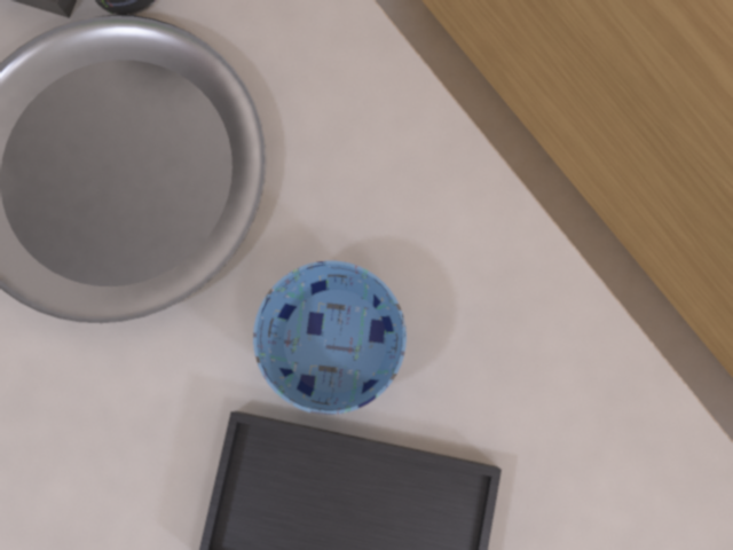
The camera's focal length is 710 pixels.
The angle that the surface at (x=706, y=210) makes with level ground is 90 degrees.
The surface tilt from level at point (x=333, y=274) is 77 degrees.
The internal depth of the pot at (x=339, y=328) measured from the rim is 5.4 centimeters.
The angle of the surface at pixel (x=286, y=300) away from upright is 16 degrees.
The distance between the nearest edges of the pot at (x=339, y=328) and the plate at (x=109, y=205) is 5.3 centimeters.
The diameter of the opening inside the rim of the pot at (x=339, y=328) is 10.8 centimeters.
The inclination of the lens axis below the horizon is 81 degrees.
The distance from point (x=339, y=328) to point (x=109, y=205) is 22.0 centimeters.
